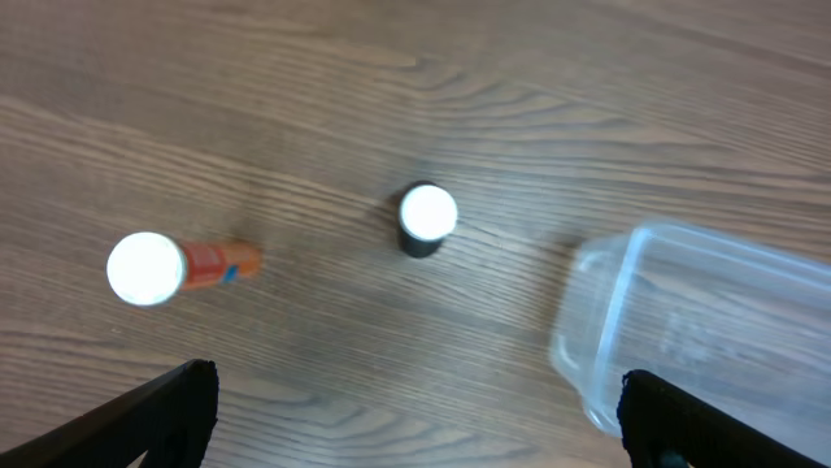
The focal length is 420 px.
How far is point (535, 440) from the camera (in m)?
0.34
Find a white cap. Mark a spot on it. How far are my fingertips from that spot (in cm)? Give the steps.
Where the fingertips would meet: at (414, 385), depth ~ 9.5 cm
White cap: at (146, 264), depth ~ 19.6 cm
Ahead = object depth - fingertip depth = 19.6 - 9.5 = 10.1 cm
Right of the fingertips ~ -12.7 cm
Down from the fingertips ~ -2.0 cm
Straight-line distance = sqrt(ahead**2 + right**2 + down**2) = sqrt(10.1**2 + (-12.7)**2 + (-2.0)**2) = 16.3 cm
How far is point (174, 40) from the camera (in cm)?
33.6
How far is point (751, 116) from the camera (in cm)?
35.9
